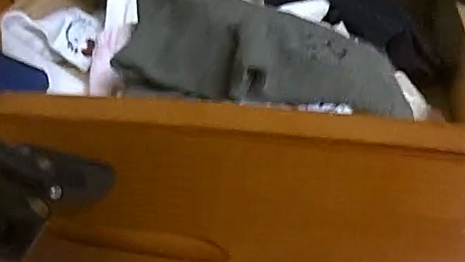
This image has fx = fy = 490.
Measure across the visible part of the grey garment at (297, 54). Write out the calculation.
Real span: about 14.7 cm
Edge pixels: (133, 34), (391, 66)
Apparent span = sqrt((391 - 133)^2 + (66 - 34)^2) = 260 px
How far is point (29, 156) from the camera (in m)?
0.148
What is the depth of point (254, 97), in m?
0.224
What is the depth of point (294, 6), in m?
0.304
